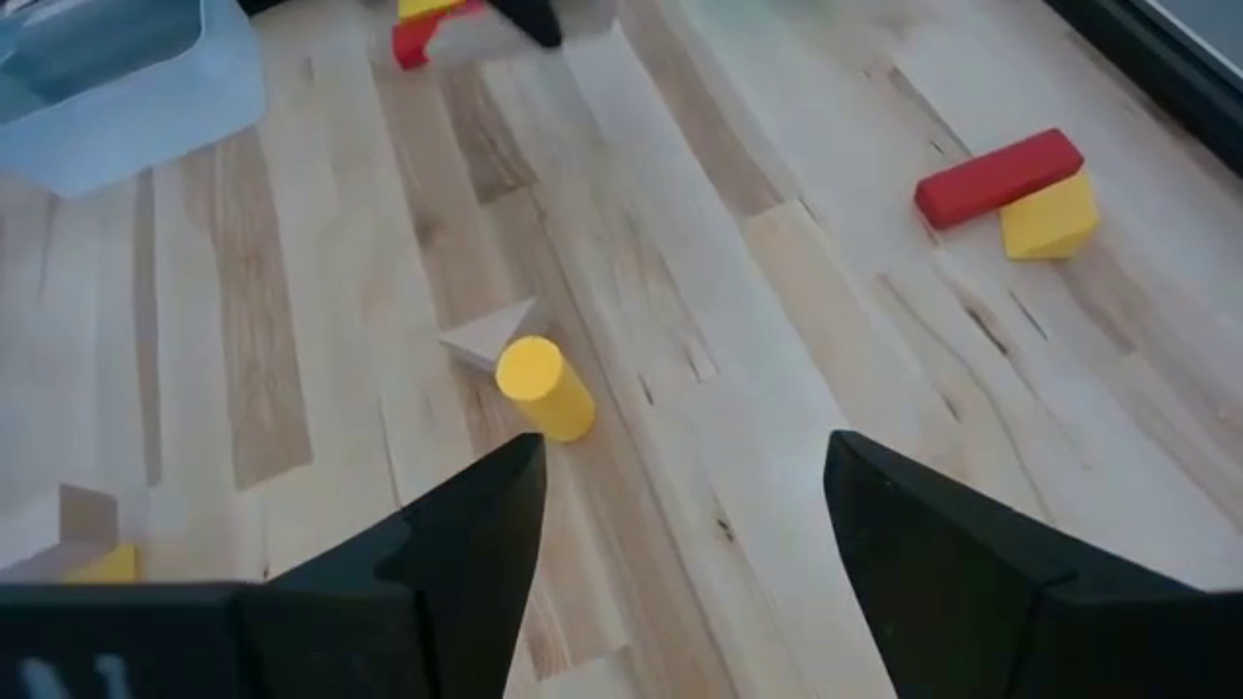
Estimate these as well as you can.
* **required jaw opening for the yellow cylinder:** 2.9 centimetres
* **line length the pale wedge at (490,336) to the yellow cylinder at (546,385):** 6.6 centimetres
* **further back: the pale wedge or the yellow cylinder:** the pale wedge
